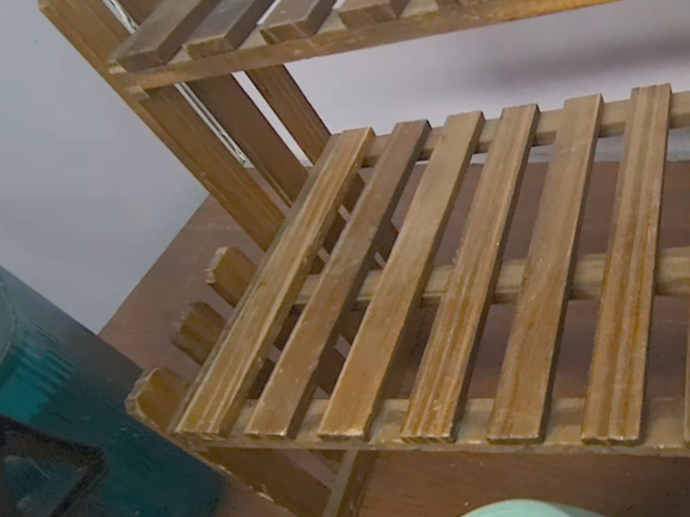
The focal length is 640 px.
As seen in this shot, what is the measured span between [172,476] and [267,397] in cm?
21.2

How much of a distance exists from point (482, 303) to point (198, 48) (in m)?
0.162

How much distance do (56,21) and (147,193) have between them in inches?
19.24

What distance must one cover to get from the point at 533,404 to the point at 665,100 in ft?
0.559

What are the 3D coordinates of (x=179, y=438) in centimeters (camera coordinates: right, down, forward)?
(-7.3, 8.2, 35.8)

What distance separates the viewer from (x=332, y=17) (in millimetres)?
285

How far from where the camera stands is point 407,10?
0.257m

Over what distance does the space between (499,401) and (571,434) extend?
32mm

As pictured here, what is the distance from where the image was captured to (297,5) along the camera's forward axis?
0.289 meters

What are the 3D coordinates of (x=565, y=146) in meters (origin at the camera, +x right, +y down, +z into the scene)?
(0.114, -0.055, 0.318)

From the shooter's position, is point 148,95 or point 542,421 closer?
point 542,421

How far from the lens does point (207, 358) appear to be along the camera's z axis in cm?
37.2

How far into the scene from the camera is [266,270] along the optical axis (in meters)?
0.391

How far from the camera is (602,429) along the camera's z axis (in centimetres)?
22.4

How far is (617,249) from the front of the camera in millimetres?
266

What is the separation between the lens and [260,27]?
1.012 ft

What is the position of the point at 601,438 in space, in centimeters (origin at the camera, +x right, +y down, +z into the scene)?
(9.4, 6.4, 22.3)

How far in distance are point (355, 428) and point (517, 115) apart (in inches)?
7.11

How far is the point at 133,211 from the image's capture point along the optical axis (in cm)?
82.2
